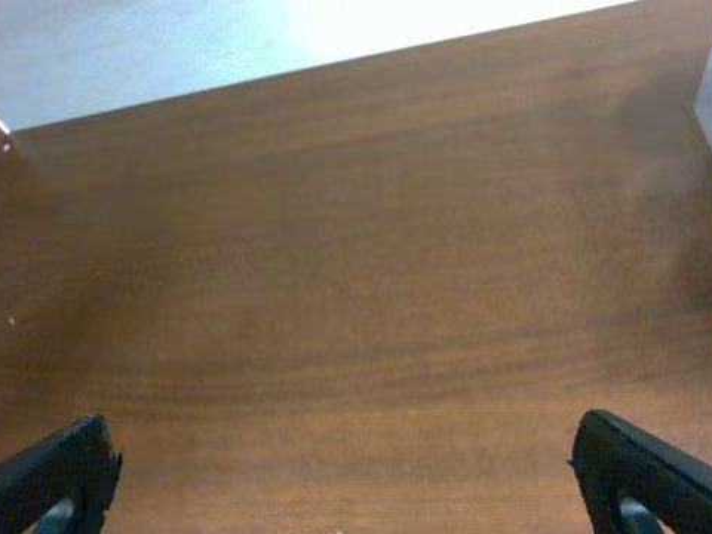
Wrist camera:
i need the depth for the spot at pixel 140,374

Looks like 37.1 cm.

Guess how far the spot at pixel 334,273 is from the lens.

It's roughly 38.7 cm from the lens.

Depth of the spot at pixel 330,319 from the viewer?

It's 36.2 cm away.

